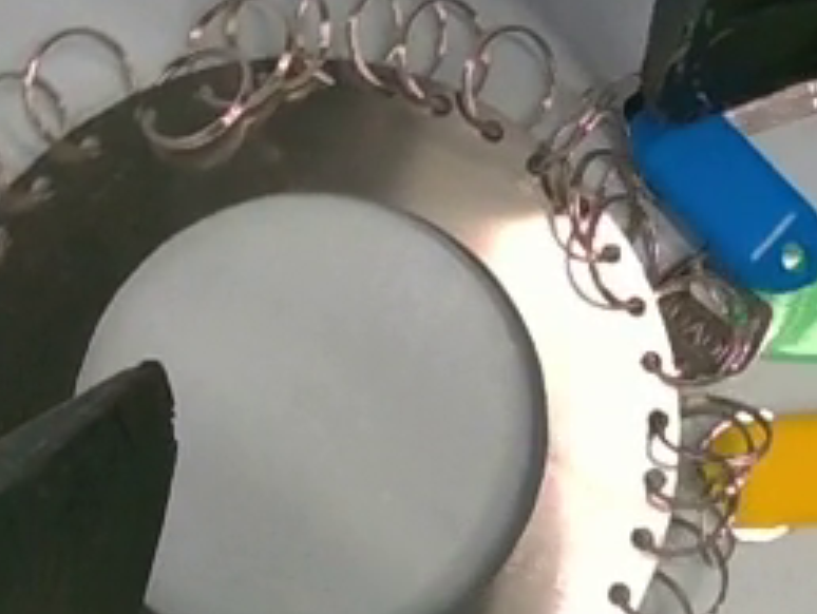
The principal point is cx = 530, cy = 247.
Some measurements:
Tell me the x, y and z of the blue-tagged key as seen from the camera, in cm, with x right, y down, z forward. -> 4.0, -1.0, 24.9
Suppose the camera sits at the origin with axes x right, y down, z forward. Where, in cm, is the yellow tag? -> 5.7, 4.6, 25.0
